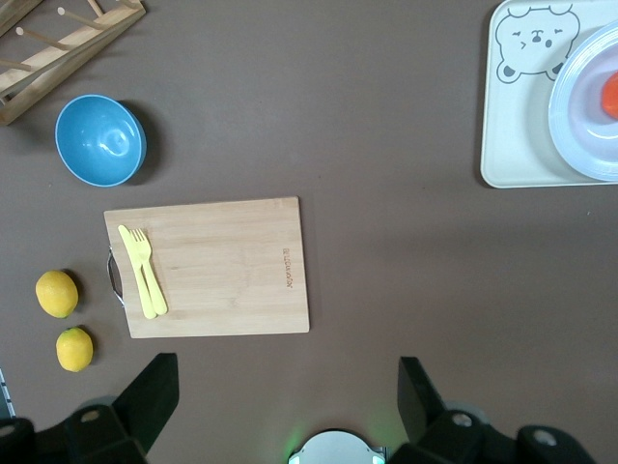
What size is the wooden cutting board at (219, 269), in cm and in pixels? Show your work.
Real size ≈ 32.3 cm
Edge pixels: (121, 277), (303, 264)
Size in the image = √((303 - 121)² + (277 - 264)²) = 182 px
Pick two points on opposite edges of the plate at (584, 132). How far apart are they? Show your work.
Real size ≈ 18.6 cm
Edge pixels: (583, 43), (583, 173)
Size in the image = 173 - 43 = 130 px
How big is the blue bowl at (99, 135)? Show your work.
Real size ≈ 13.0 cm
Edge pixels: (69, 170), (128, 111)
Size in the image = √((128 - 69)² + (170 - 111)²) = 83 px
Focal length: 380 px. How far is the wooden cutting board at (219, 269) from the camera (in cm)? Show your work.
Distance from the camera = focal length × real size / size in the image = 380 × 32.3 / 182 = 67.4 cm
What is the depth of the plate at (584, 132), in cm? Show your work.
Distance from the camera = focal length × real size / size in the image = 380 × 18.6 / 130 = 54.4 cm
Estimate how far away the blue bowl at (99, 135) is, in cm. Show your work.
Distance from the camera = focal length × real size / size in the image = 380 × 13.0 / 83 = 59.5 cm
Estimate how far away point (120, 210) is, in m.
0.629
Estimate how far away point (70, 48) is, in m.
0.537
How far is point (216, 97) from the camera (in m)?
0.584
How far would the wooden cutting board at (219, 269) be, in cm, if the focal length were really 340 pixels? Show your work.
Distance from the camera = focal length × real size / size in the image = 340 × 32.3 / 182 = 60.3 cm
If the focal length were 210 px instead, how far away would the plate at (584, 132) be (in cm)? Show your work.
Distance from the camera = focal length × real size / size in the image = 210 × 18.6 / 130 = 30.0 cm
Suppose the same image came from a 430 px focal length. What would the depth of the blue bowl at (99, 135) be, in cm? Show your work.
Distance from the camera = focal length × real size / size in the image = 430 × 13.0 / 83 = 67.3 cm
